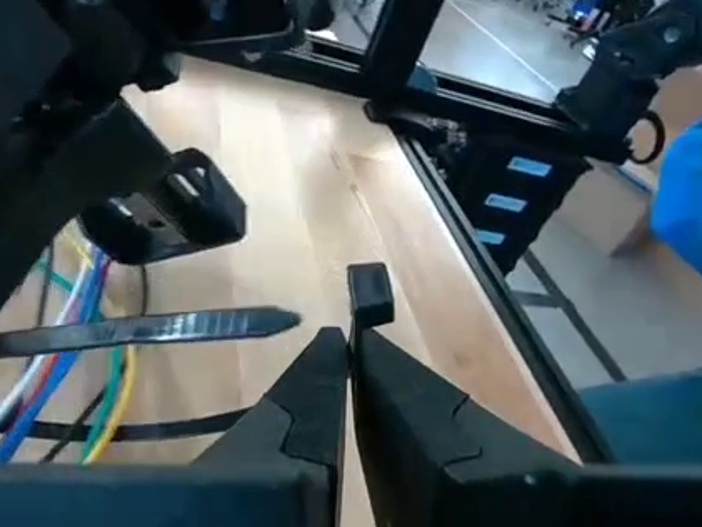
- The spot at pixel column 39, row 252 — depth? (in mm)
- Approx. 129 mm
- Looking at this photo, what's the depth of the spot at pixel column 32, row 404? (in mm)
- Approx. 162 mm
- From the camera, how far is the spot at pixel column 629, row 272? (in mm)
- Approx. 2490 mm
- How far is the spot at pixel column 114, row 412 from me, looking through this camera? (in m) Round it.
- Approx. 0.17 m
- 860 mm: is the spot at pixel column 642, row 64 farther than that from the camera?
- Nope
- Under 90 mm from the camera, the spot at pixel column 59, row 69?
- Nope
